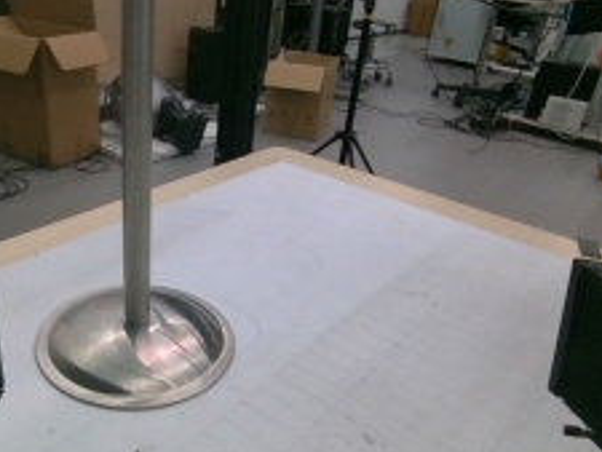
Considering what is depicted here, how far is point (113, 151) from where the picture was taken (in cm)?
246.6

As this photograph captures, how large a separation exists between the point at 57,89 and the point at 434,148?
6.149 ft

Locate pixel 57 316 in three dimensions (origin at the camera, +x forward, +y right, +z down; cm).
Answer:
(43.1, -19.1, 7.1)

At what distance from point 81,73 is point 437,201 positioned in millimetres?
1902

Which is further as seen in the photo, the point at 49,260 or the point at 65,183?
the point at 65,183

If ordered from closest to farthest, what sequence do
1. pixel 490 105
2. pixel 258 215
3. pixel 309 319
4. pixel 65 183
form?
1. pixel 309 319
2. pixel 258 215
3. pixel 65 183
4. pixel 490 105

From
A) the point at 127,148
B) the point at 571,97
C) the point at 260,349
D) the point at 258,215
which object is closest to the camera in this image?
the point at 127,148

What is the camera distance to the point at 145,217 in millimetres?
382

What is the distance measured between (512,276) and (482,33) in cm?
427.5

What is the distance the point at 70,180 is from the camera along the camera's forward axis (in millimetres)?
2202

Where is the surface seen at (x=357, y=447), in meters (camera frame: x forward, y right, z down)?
(0.368, 0.034, 0.140)

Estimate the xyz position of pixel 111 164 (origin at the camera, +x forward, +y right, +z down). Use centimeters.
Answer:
(240.0, -81.1, -26.3)

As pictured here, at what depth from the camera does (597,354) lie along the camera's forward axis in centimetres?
9.0

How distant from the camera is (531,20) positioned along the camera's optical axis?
433.5 centimetres

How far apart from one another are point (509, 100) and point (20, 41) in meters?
2.861

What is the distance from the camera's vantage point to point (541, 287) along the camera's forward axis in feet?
1.958

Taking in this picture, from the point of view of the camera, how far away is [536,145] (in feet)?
10.999

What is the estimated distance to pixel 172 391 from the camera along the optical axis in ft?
1.252

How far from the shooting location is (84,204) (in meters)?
2.023

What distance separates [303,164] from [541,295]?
0.376 m

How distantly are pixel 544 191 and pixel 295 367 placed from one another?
254.7cm

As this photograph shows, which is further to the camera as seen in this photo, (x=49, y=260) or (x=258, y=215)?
(x=258, y=215)

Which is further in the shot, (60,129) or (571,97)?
(571,97)
